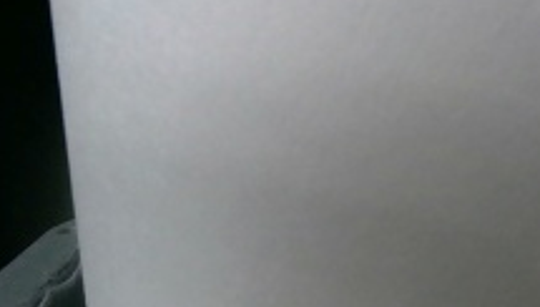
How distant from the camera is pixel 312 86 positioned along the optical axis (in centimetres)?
4.4

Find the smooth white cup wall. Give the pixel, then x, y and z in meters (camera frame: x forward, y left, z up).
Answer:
[378, 210], at (0.045, -0.009, -0.005)

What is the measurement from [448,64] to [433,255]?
0.052ft

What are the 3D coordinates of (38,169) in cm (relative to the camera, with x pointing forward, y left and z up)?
(108.9, 44.5, -3.4)

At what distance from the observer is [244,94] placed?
45mm

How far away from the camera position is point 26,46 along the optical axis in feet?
3.402

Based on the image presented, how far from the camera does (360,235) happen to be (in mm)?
46

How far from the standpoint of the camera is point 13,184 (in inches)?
41.37

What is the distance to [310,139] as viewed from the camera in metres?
0.045

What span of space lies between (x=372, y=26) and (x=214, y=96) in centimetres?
1.4

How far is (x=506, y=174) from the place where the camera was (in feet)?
0.141

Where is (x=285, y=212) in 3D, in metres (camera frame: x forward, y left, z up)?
(0.047, -0.001, -0.005)

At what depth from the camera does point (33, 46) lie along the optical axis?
1.049 meters
